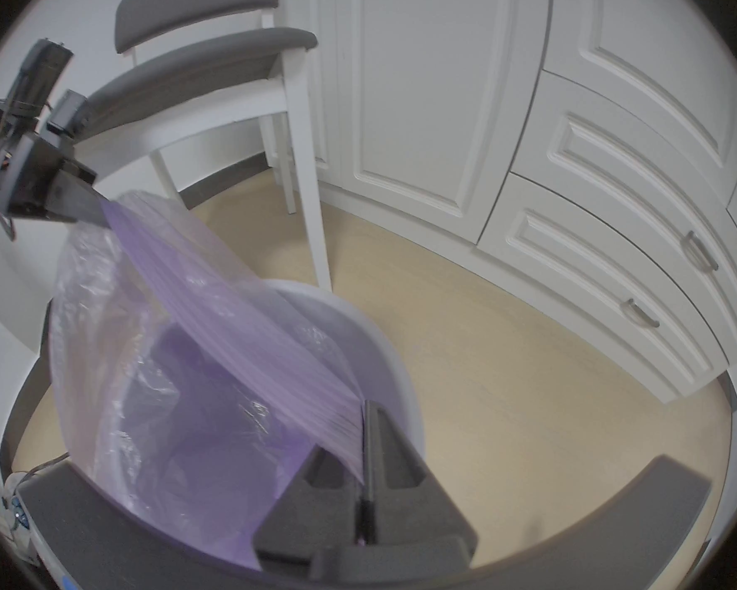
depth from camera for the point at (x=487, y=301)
About 46.9 cm.

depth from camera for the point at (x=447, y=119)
About 31.5 cm.

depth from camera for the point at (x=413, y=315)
About 44.1 cm.

